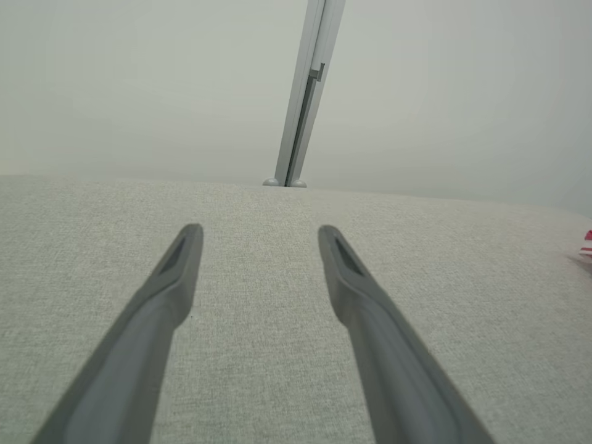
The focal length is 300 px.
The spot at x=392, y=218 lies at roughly 0.387m from the camera.
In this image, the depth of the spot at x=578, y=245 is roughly 0.436m.
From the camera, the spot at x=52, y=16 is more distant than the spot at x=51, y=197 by 0.154m.
